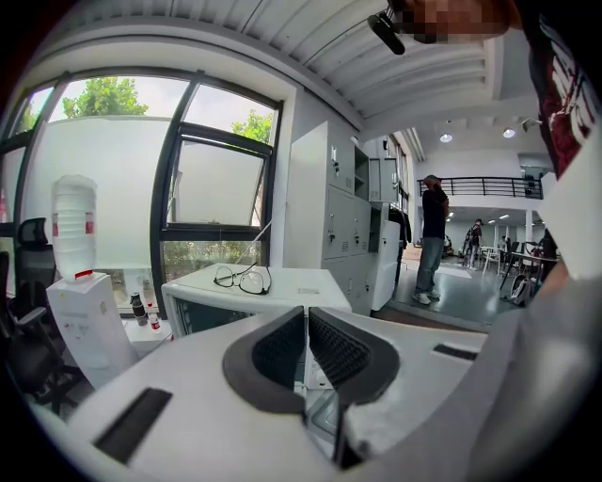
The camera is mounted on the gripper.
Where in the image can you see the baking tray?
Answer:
I don't see the baking tray anywhere in the frame.
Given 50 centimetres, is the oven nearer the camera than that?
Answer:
Yes.
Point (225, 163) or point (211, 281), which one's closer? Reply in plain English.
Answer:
Of the two, point (211, 281) and point (225, 163), the one nearest the camera is point (211, 281).
